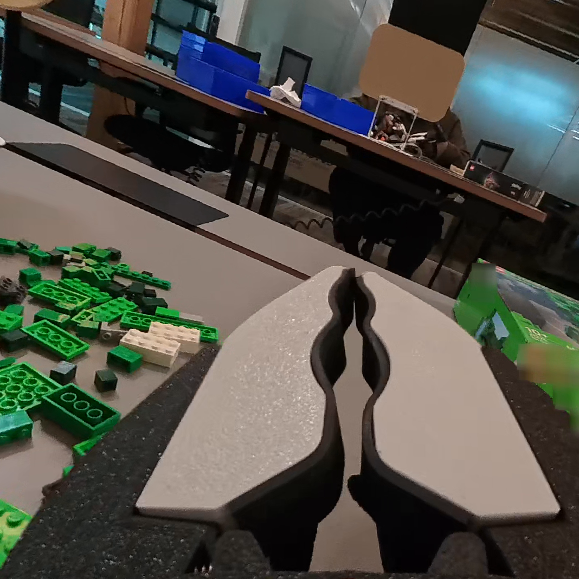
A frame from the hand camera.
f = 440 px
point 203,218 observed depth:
577 millimetres.
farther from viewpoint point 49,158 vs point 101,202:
Point 49,158.
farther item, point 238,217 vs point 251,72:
Point 251,72.
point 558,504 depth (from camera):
57 millimetres.
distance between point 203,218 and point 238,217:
69 millimetres.
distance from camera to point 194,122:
1863 millimetres.
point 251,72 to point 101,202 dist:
1782 millimetres.
